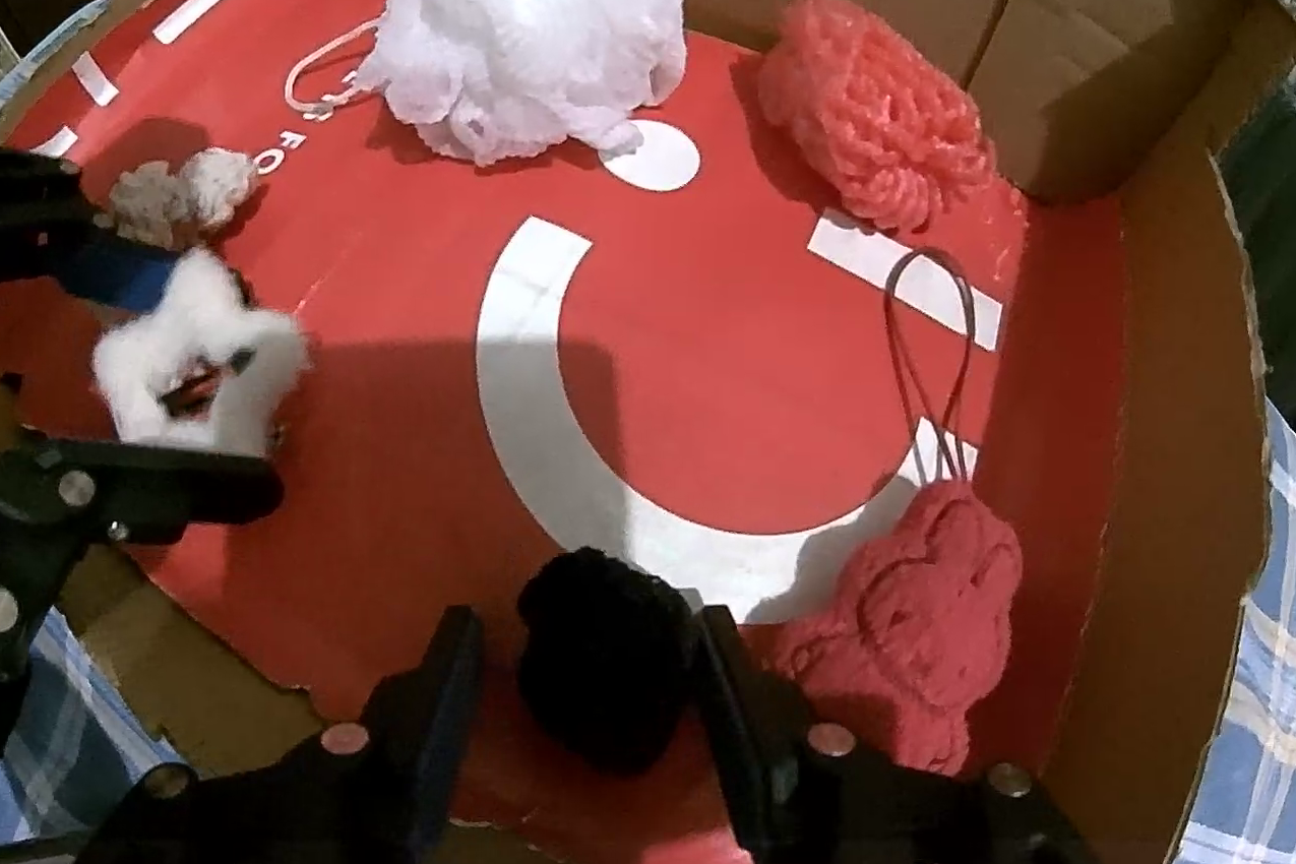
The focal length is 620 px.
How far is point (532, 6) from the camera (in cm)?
12.1
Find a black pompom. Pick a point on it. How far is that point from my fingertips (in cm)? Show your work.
Where the fingertips would meet: pixel (589, 636), depth: about 12.9 cm
Black pompom: pixel (613, 632), depth: about 10.7 cm
Ahead = object depth - fingertip depth = 10.7 - 12.9 = -2.2 cm
Right of the fingertips: about 0.4 cm
Down from the fingertips: about -0.7 cm
Straight-line distance = sqrt(ahead^2 + right^2 + down^2) = sqrt((-2.2)^2 + 0.4^2 + (-0.7)^2) = 2.3 cm
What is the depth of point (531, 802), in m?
0.115
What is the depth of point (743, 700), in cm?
8.7
